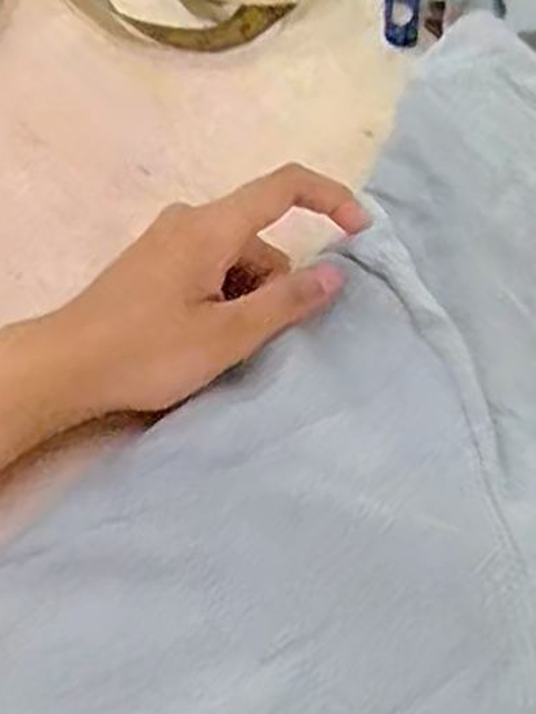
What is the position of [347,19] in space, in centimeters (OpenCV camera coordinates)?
(4.5, -19.1, 55.1)

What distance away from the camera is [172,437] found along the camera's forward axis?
370 millimetres

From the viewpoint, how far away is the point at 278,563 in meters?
0.336

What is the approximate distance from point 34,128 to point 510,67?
23.9 centimetres

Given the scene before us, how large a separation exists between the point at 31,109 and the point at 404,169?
205 mm

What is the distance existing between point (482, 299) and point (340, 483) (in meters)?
0.101

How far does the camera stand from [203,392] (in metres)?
0.375

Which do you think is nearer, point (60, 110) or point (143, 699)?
point (143, 699)

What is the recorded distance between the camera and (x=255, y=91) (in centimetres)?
51.0

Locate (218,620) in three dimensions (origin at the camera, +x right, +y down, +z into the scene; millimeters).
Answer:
(-17, 92, 327)

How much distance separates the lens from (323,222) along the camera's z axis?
1.304ft

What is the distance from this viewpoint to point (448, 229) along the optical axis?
412mm

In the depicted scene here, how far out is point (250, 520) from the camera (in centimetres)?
34.6

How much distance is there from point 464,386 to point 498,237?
0.254 feet

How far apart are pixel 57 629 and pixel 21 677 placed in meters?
0.021

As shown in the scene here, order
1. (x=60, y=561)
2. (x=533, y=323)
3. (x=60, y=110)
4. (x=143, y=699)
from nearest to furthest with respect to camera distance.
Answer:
(x=143, y=699) → (x=60, y=561) → (x=533, y=323) → (x=60, y=110)

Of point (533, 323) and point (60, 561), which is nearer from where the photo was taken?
point (60, 561)

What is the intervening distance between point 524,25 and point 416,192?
0.168 m

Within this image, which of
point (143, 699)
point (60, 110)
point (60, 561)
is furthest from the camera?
point (60, 110)

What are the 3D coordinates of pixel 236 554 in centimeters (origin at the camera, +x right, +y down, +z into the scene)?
(-1.2, 7.1, 33.9)

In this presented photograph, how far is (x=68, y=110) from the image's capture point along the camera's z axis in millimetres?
497

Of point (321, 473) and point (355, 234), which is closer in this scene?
point (321, 473)

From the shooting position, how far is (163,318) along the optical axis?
1.197ft
